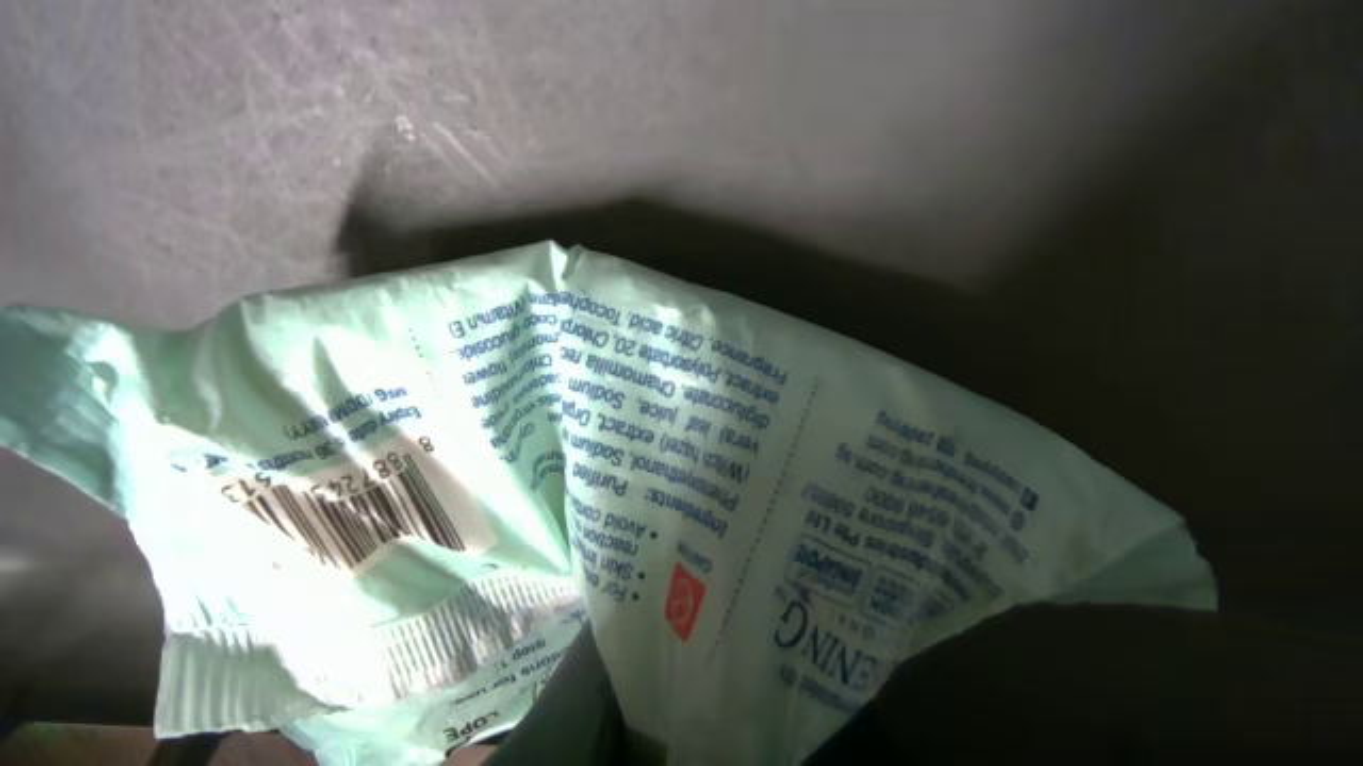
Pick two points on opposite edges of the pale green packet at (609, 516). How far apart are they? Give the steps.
True span ~ 4.7 cm
Opposite edges: (609, 256), (609, 673)
Apparent span = 673 - 256 = 417 px
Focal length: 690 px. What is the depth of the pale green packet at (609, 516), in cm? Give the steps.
Depth = focal length * true span / apparent span = 690 * 4.7 / 417 = 7.8 cm
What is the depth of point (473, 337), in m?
0.085
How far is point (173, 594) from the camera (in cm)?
9.7
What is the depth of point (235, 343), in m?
0.087
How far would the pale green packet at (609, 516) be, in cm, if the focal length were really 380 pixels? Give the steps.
Depth = focal length * true span / apparent span = 380 * 4.7 / 417 = 4.3 cm
